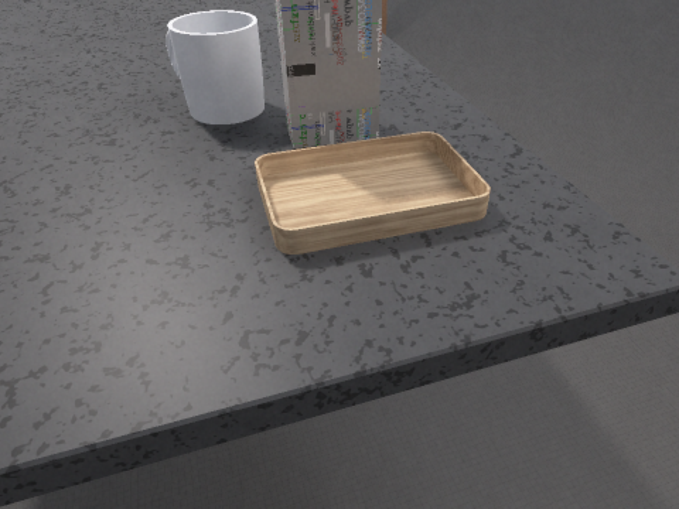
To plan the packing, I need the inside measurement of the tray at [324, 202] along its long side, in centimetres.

17

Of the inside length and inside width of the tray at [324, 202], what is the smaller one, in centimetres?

11

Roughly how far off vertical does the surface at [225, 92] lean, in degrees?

3

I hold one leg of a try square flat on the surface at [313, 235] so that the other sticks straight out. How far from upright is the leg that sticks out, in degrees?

89

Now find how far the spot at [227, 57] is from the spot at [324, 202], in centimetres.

20

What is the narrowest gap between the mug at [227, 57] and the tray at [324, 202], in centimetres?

12

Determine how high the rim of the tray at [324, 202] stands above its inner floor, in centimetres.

2

